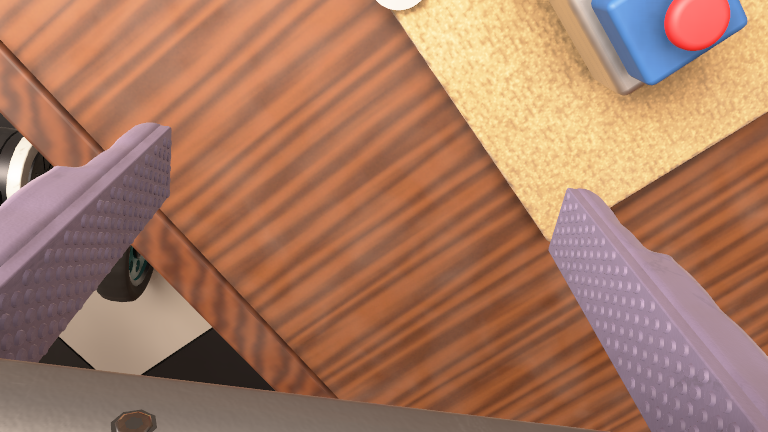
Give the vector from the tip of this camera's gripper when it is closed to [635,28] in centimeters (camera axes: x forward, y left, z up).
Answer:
(9.7, -12.7, 8.3)

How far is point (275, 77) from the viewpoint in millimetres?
407

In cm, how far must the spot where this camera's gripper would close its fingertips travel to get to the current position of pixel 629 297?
8.9

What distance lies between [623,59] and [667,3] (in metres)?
0.037

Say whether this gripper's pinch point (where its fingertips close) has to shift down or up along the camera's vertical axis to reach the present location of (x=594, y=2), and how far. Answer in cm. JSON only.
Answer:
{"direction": "up", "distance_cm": 10.1}

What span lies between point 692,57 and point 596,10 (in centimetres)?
5.3

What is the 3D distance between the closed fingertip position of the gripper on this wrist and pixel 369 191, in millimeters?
233

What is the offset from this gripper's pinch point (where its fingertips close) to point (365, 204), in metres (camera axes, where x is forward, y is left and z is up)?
(0.236, 0.008, 0.000)

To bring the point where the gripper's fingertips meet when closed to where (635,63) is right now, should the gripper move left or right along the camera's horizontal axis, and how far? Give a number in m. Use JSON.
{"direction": "right", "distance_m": 0.131}

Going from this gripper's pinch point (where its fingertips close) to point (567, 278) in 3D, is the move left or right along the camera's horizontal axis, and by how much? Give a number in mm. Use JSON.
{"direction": "right", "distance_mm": 62}

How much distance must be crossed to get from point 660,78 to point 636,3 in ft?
0.132

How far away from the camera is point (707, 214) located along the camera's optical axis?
0.453m

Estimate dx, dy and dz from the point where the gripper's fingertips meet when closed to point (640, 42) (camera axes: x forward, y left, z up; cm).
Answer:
(10.0, -13.1, 7.7)

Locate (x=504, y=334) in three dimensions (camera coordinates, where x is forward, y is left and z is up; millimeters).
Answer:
(491, -94, -93)

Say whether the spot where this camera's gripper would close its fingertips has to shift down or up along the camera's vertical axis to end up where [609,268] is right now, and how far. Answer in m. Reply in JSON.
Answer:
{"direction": "down", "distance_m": 0.022}

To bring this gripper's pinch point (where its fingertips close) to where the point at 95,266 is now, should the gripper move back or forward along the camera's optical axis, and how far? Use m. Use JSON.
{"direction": "back", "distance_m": 0.061}

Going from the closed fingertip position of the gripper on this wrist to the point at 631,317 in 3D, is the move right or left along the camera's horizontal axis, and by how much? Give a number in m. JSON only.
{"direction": "right", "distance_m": 0.065}

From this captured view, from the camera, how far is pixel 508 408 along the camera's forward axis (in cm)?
52.1

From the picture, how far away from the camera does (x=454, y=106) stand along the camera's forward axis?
418mm

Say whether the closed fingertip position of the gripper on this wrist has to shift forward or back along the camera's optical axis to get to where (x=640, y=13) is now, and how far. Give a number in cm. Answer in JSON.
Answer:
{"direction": "forward", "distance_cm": 9.5}
